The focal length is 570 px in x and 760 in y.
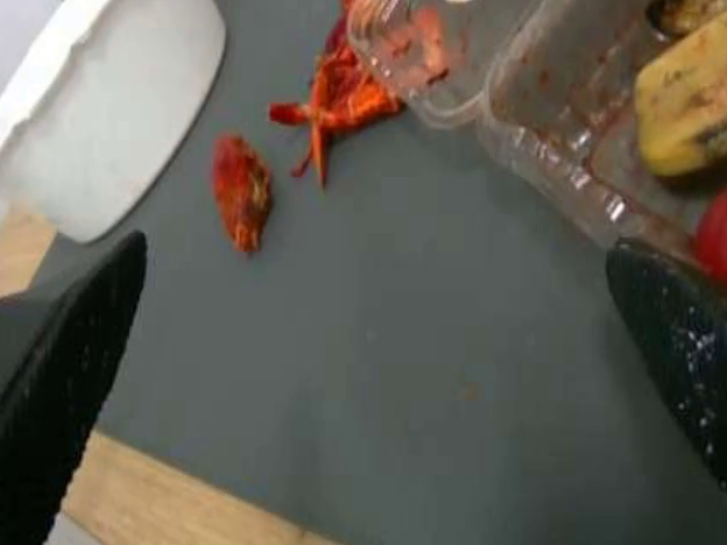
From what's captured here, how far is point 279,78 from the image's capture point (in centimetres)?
35.3

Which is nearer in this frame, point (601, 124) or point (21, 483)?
point (21, 483)

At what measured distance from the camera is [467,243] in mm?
199

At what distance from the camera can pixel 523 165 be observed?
177mm

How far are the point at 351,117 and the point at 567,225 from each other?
117mm

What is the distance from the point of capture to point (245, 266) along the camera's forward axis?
280 millimetres

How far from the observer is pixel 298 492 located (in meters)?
0.197

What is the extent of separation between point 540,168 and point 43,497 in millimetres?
141

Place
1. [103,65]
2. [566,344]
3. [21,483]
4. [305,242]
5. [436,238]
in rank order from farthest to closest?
1. [103,65]
2. [305,242]
3. [436,238]
4. [566,344]
5. [21,483]

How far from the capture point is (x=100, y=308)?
0.330 feet

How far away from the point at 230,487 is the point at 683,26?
19.2cm

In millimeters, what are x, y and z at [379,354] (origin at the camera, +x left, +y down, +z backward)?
(-5, 21, -201)

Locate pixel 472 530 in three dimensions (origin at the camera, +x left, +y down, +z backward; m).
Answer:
(-0.029, 0.051, -0.156)

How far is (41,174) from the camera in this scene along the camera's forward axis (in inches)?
14.55

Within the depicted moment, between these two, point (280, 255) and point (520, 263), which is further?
point (280, 255)

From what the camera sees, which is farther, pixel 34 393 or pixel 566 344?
pixel 566 344

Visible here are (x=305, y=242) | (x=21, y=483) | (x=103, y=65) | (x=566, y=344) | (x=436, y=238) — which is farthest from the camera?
(x=103, y=65)

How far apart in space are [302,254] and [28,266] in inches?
15.92

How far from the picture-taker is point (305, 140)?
29.7 cm

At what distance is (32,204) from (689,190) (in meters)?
0.411

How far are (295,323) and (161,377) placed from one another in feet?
0.299

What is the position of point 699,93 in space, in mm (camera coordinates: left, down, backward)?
(-84, -34, -145)

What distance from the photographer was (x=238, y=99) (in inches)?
14.96
